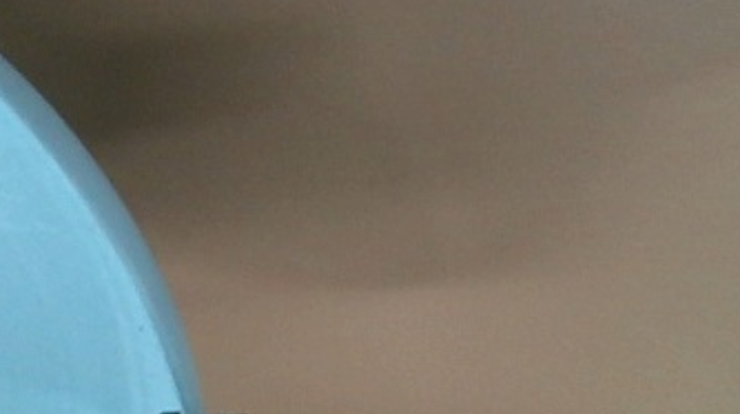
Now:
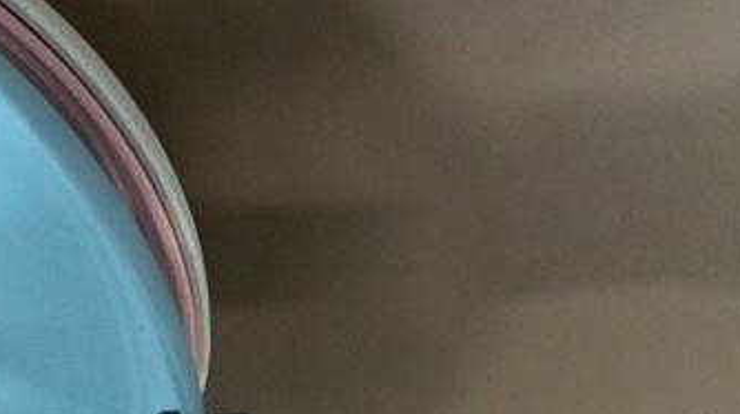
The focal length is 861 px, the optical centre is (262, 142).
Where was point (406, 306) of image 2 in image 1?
out of view
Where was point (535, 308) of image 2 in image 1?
out of view
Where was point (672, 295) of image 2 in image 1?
hidden
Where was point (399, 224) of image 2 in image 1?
out of view
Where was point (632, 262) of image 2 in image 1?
out of view
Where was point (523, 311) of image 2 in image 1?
out of view
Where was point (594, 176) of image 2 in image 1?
out of view
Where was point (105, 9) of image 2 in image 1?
out of view
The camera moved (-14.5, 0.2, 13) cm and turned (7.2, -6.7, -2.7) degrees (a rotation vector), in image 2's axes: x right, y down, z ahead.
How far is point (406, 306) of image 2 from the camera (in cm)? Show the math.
Match in image 1: out of view, so can't triangulate
Depth by eye ~ 20.6 cm
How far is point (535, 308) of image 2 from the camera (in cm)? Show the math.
Match in image 1: out of view, so can't triangulate
Depth by eye ~ 19.7 cm
